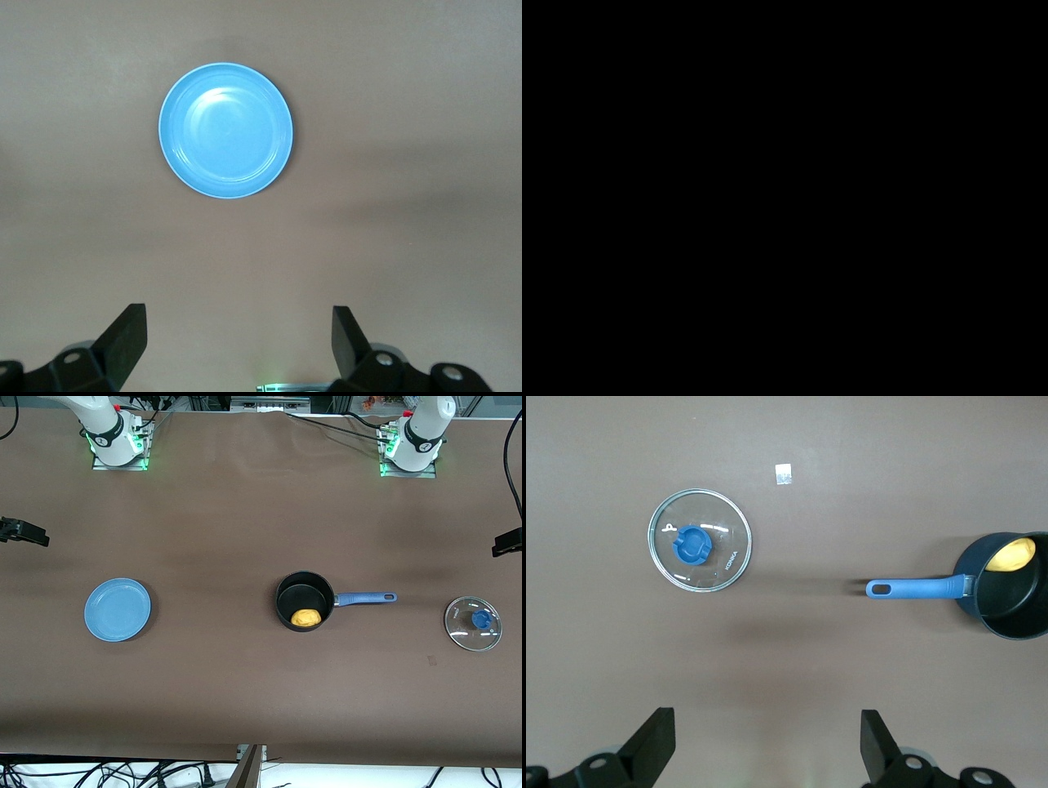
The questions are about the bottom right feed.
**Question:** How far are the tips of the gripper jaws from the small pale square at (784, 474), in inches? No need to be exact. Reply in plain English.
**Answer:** The Euclidean distance from the gripper fingertips to the small pale square at (784, 474) is 17 inches.

